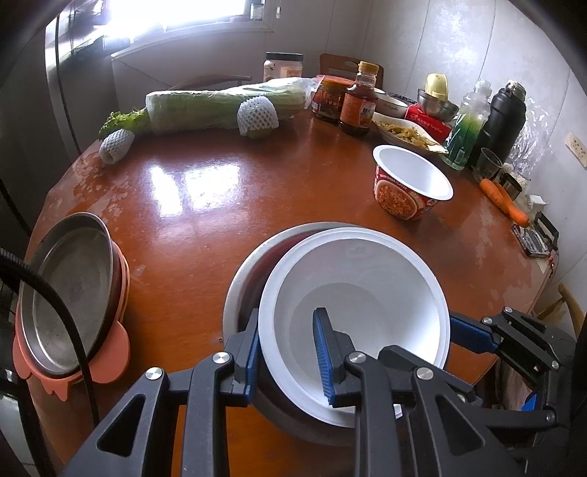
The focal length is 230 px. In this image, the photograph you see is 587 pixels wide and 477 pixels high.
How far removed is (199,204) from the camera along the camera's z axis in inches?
8.88

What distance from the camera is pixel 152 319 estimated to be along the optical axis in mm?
150

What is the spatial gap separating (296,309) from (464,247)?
25.2cm

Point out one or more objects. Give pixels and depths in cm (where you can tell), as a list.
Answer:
- steel plate [70,290]
- black cable [73,330]
- round brown table [206,206]: 22.6 cm
- wrapped cabbage [224,106]: 29.4 cm
- white bowl [352,294]: 15.4 cm
- red instant-noodle bowl [415,184]

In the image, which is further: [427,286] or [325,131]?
[325,131]

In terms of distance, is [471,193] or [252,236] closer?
[252,236]

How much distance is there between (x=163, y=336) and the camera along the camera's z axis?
144mm

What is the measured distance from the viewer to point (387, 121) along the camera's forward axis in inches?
16.65

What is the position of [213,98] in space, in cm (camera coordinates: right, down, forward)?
(-12.5, -25.3, 27.9)

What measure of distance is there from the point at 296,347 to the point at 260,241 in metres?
0.107

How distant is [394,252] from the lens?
128 millimetres

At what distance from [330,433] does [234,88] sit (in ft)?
1.545

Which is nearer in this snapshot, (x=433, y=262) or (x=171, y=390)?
(x=171, y=390)

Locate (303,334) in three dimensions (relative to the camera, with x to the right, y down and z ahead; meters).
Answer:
(0.008, 0.050, 0.139)

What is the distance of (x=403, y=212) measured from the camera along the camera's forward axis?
234mm

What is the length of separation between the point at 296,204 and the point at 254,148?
138 mm

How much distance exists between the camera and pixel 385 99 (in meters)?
0.504

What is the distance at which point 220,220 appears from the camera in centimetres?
21.6
